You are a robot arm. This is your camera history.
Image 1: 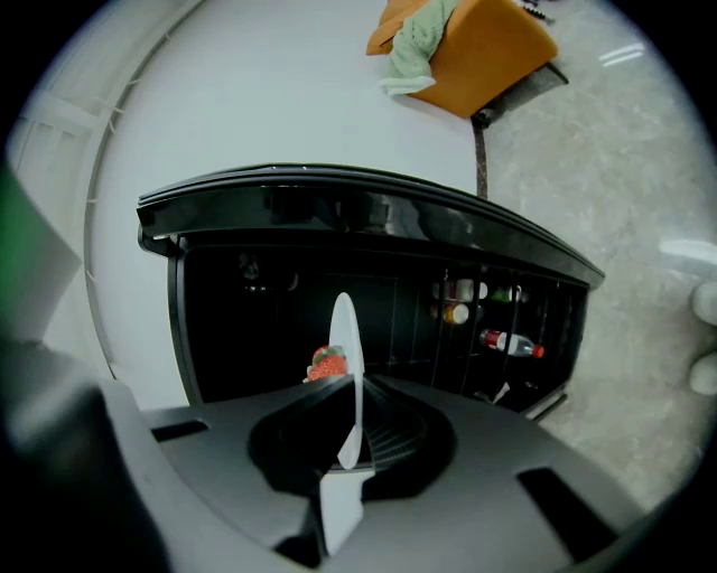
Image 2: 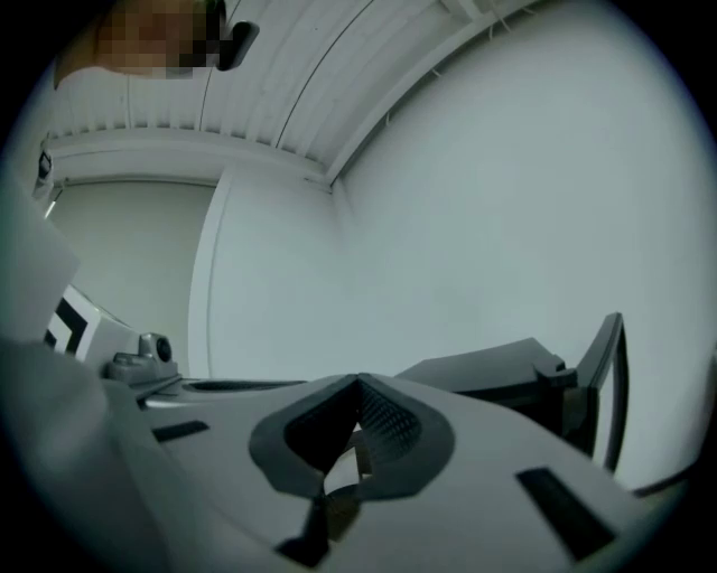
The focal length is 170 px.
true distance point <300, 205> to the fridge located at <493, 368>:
150.4 cm
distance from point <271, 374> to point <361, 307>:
71.4 cm
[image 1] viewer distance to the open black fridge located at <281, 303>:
46.0 cm
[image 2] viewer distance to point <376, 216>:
112.4 cm
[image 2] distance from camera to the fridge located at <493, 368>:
26.2 cm
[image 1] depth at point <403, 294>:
48.8 cm
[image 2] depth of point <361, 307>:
120.4 cm
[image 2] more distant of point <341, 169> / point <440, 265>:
Point <341, 169>
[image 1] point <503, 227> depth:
13.6 cm
